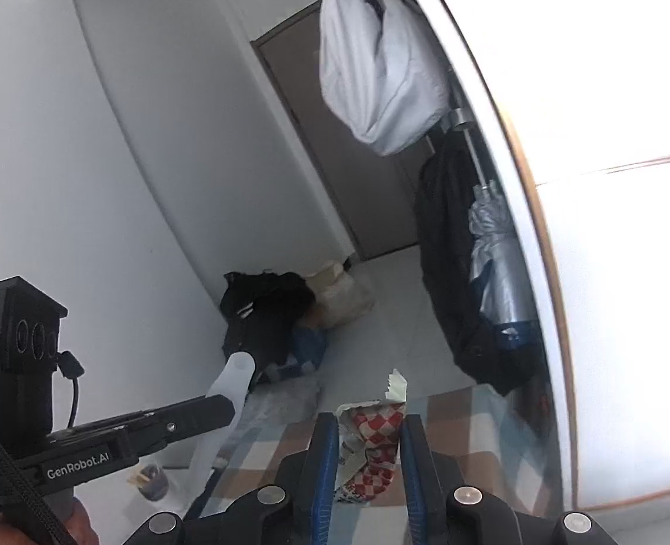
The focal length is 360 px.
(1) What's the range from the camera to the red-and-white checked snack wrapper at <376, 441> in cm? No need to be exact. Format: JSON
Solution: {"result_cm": 11}
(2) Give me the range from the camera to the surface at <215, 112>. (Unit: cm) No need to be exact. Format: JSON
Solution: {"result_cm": 201}
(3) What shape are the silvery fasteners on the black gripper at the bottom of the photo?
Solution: Round, like small discs
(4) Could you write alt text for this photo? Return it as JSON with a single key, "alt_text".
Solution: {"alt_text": "Black gripper fingers holding a torn red-and-white checked wrapper above a checked cloth in a small room"}
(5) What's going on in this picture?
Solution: A gripper with dark fingers holds a crumpled, patterned piece of packaging over a checked cloth, with a door, hanging items and a pile of bags in the room behind.
